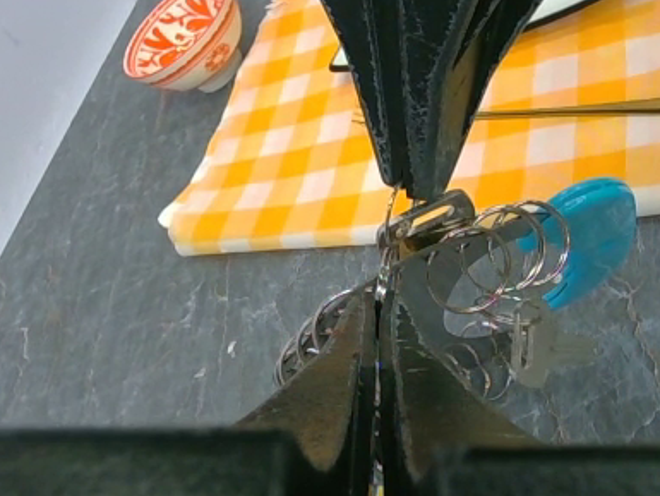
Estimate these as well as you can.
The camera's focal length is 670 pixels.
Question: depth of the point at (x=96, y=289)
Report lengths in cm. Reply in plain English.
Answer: In this image, the depth of the point at (x=96, y=289) is roughly 53.8 centimeters.

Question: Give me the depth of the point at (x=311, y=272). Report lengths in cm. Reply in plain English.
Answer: The camera sees the point at (x=311, y=272) at a depth of 40.9 centimeters.

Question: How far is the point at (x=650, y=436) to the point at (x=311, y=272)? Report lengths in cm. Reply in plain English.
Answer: The vector from the point at (x=650, y=436) to the point at (x=311, y=272) has a length of 21.5 centimeters.

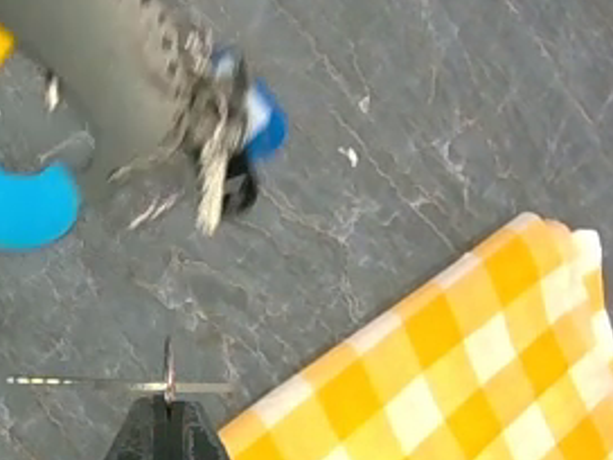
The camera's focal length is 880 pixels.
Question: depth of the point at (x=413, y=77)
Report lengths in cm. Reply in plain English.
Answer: In this image, the depth of the point at (x=413, y=77) is roughly 41.6 centimeters.

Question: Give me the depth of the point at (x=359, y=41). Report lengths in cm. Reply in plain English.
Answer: The camera sees the point at (x=359, y=41) at a depth of 40.1 centimeters.

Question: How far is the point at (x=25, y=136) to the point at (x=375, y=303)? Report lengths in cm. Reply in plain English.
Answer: The vector from the point at (x=25, y=136) to the point at (x=375, y=303) has a length of 16.5 centimeters.

